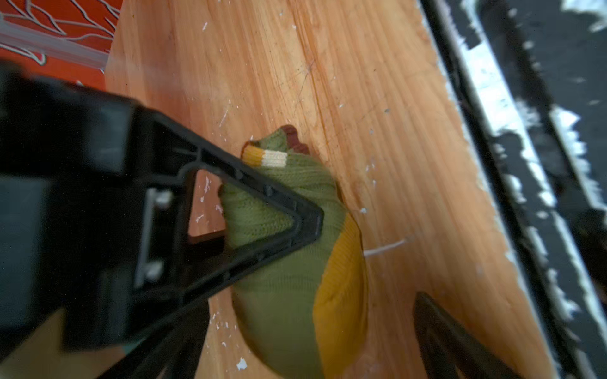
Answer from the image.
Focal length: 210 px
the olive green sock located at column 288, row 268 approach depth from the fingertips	1.1 centimeters
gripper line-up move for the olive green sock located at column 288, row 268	0.8 centimeters left, then 1.0 centimeters up
